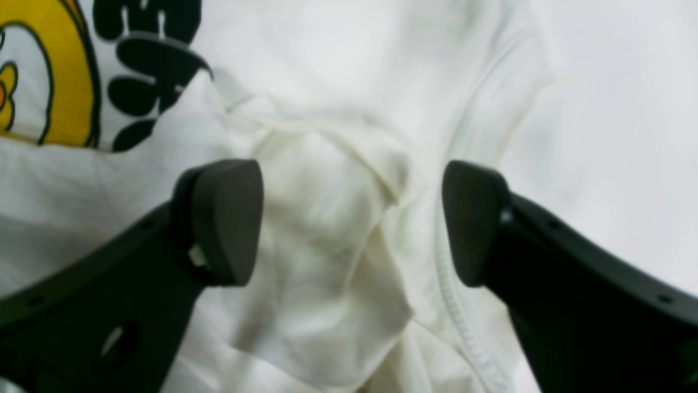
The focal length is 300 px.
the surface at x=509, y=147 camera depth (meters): 0.17
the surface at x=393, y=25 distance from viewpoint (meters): 0.17
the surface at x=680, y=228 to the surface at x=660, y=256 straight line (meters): 0.02
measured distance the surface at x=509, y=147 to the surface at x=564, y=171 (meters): 0.03
